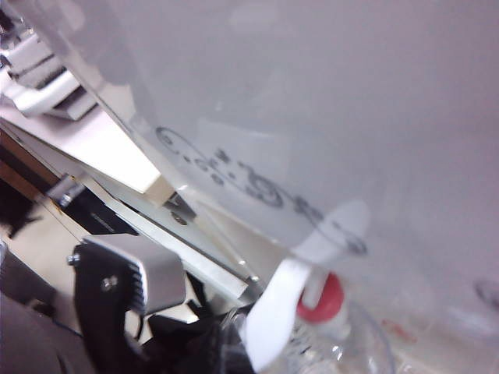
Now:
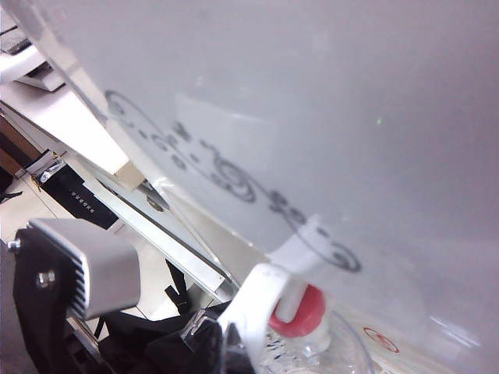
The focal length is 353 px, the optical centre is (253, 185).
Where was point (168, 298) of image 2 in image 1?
[191, 310]
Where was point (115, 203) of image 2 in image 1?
[137, 221]
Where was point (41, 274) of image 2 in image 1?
[106, 279]
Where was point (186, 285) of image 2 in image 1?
[207, 297]
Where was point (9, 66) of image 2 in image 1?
[36, 100]
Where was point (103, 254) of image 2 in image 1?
[154, 260]
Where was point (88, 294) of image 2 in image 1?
[146, 293]
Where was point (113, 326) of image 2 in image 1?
[157, 327]
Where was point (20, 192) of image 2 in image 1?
[39, 217]
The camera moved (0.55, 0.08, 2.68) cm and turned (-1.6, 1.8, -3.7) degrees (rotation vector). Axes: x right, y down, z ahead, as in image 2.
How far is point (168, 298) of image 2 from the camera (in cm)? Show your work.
Match in image 1: (191, 310)
Lens distortion: small
Without the rotation = (191, 310) rotated by (1.6, -1.8, 3.7) degrees = (173, 295)
Shift in x = 173 - 168 = 5 px, too small to triangulate
Depth by eye ≈ 114.4 cm
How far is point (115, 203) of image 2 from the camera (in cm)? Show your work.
Match in image 1: (137, 221)
Lens distortion: small
Without the rotation = (137, 221) rotated by (1.6, -1.8, 3.7) degrees = (123, 203)
Shift in x = 123 - 115 = 8 px, too small to triangulate
Depth by eye ≈ 61.6 cm
